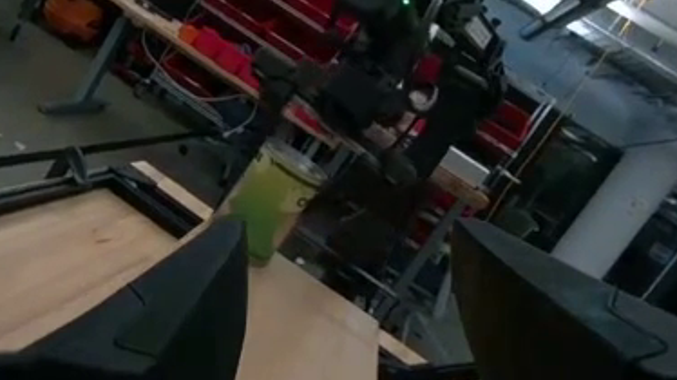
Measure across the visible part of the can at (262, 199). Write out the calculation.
Physical span ≈ 6.2 cm
Edge pixels: (238, 183), (295, 221)
Span in pixels = sqrt((295 - 238)^2 + (221 - 183)^2) = 69 px
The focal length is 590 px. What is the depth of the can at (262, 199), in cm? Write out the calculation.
Distance = focal length * physical span / span in pixels = 590 * 6.2 / 69 = 53.0 cm
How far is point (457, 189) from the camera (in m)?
2.646
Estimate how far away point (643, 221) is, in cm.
470.4
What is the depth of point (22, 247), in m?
0.600
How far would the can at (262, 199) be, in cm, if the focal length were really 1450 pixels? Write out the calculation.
Distance = focal length * physical span / span in pixels = 1450 * 6.2 / 69 = 130.3 cm
